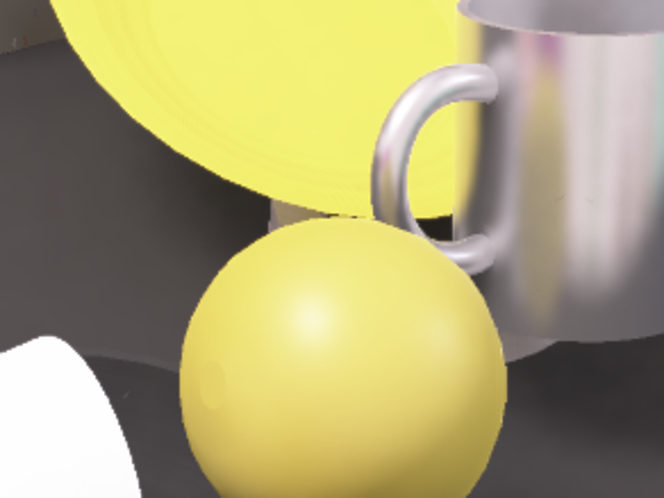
What is the distance between the camera and the surface at (401, 335), in meters?
Answer:
Close to 0.487 m.
Which one is closer to the lens, the surface at (565, 101) or the surface at (619, 362), in this image?
Answer:
The surface at (565, 101) sits closer.
Which sits further from the lens, the surface at (662, 394) or the surface at (319, 465)?
Answer:
The more distant is the surface at (662, 394).
Where along the depth axis is the surface at (437, 92), counting from the camera, in meters?
Answer:
That's 0.563 m.
Depth estimate for the mug seen at (569, 155), please. [meters]
Answer:
It's roughly 0.570 m from the lens.
Estimate the distance from the camera to the surface at (353, 458). [meters]
Answer:
0.485 m from the camera.
Tell me how far it is between the mug seen at (569, 155) and the surface at (401, 335). [meters]
Answer:
Roughly 0.105 m in a straight line.
